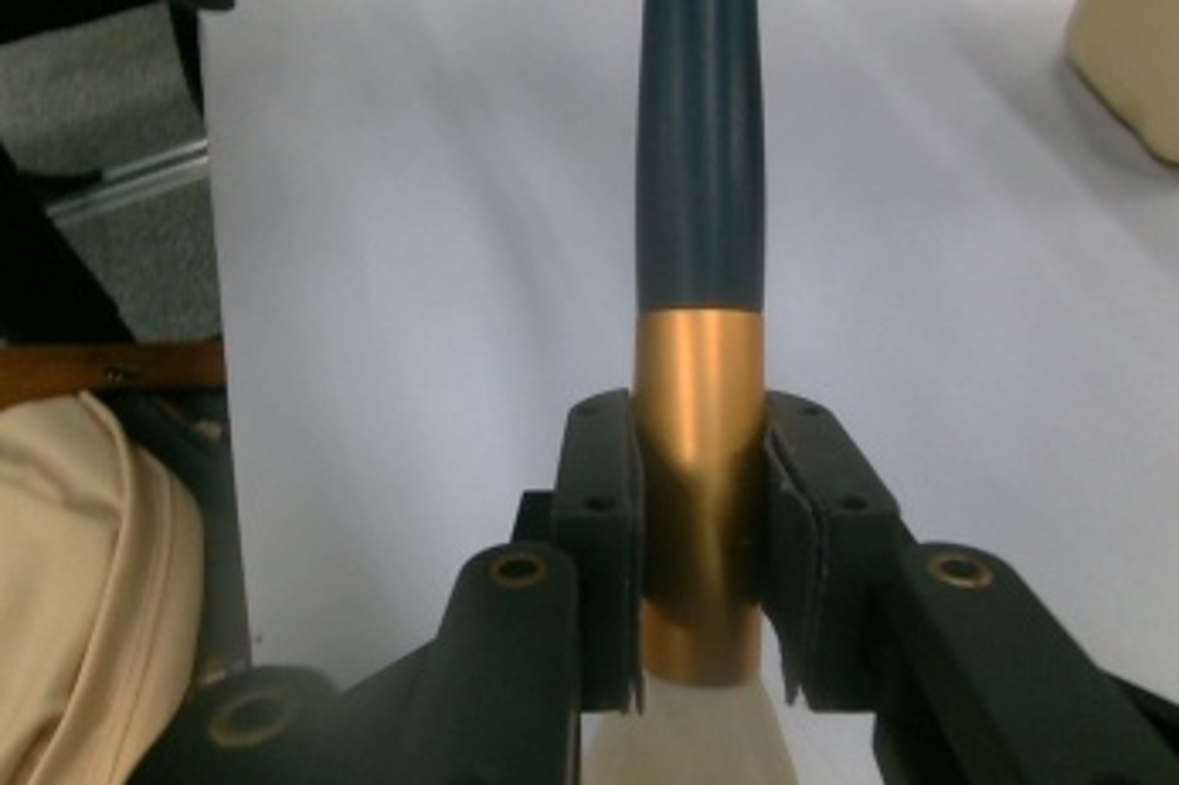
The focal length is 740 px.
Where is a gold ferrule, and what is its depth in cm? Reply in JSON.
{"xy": [701, 344], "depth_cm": 7.7}
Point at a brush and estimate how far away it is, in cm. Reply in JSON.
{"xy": [701, 144], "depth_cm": 7.6}
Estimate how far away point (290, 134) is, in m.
0.285
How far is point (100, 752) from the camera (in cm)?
21.8
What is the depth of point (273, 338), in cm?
24.2
